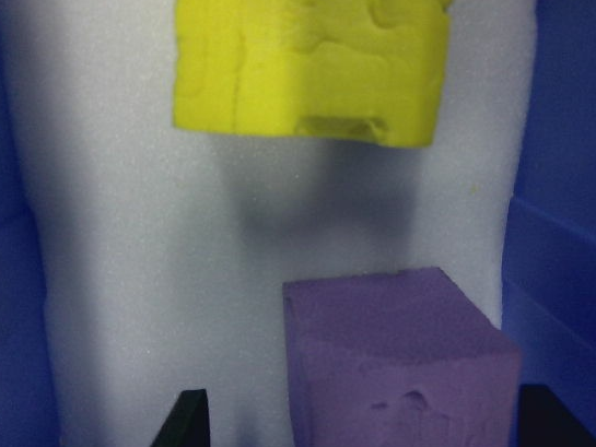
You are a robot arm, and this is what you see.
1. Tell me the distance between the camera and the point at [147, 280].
The point at [147, 280] sits about 7.1 inches away.
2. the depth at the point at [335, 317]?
6.2 inches, roughly.
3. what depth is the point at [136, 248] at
Roughly 6.9 inches.
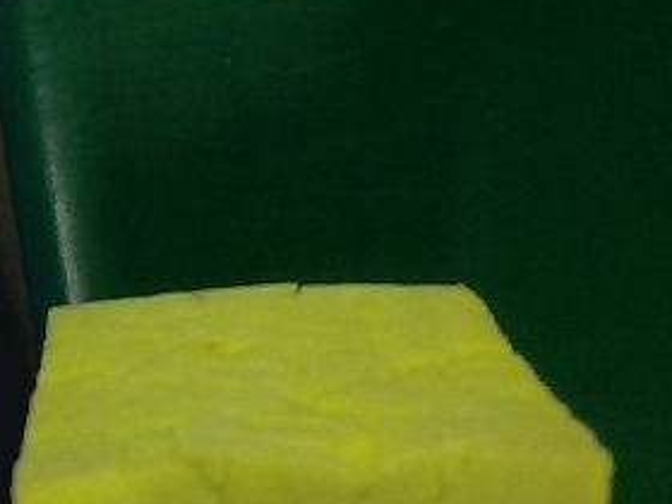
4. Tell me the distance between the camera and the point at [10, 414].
The point at [10, 414] sits about 11.8 inches away.
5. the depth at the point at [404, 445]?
4.7 inches, roughly.
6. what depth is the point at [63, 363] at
Roughly 5.5 inches.
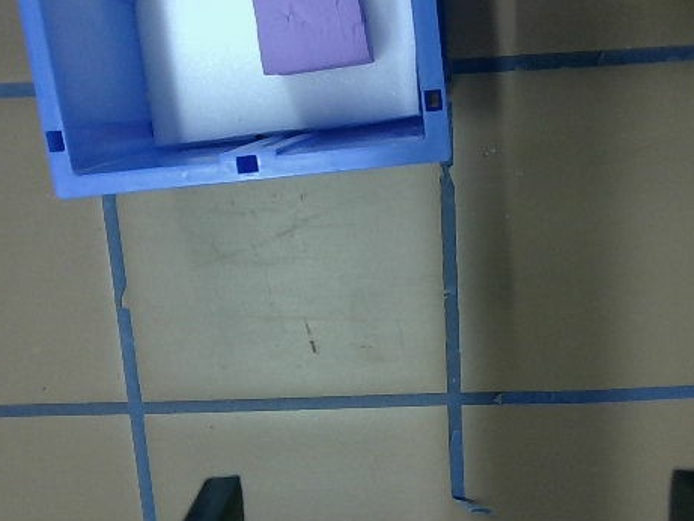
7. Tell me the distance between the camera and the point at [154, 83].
The point at [154, 83] sits about 17.7 inches away.
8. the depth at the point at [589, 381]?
19.6 inches, roughly.
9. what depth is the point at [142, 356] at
Roughly 21.3 inches.
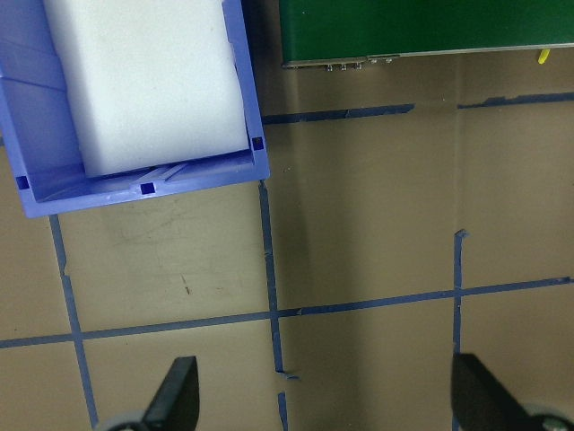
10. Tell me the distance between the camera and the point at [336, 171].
The point at [336, 171] sits about 19.4 inches away.
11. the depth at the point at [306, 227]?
19.9 inches, roughly.
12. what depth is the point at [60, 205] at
Roughly 13.1 inches.
